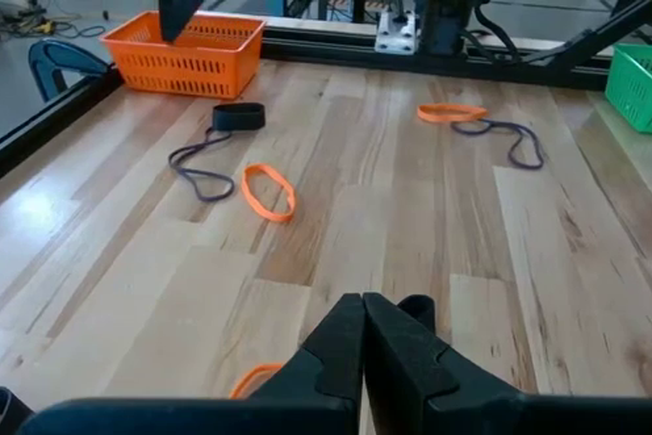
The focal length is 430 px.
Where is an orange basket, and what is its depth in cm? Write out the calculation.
Position in the image: (187, 53)
Endpoints: (106, 46), (258, 61)
Size in pixels = √((258 - 106)² + (61 - 46)²) = 153 px
Physical size ≈ 16.1 cm
Depth = focal length × physical size / size in pixels = 430 × 16.1 / 153 = 45.2 cm
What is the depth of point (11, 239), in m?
0.30
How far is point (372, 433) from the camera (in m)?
0.20
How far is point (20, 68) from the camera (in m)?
2.71
